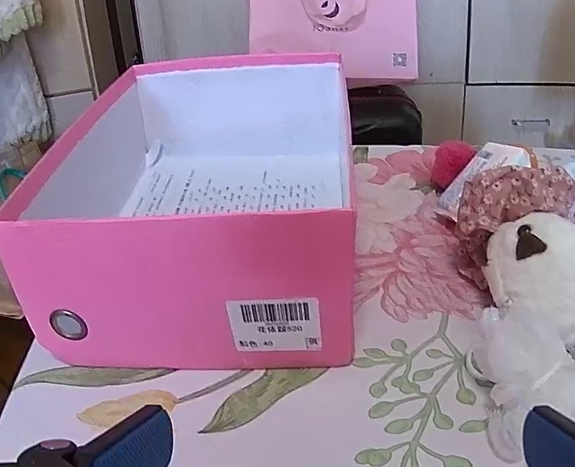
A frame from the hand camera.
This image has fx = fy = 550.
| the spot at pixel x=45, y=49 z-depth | 47.0 inches. |
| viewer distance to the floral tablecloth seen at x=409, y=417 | 11.1 inches. |
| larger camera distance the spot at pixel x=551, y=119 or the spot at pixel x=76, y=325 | The spot at pixel x=551, y=119. |
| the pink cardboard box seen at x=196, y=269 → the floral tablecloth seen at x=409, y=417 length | 5.5 inches. |
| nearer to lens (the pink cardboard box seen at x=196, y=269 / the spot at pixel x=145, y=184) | The pink cardboard box seen at x=196, y=269. |
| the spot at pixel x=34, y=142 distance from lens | 48.6 inches. |
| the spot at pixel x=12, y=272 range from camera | 11.4 inches. |
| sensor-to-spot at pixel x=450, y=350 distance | 12.7 inches. |
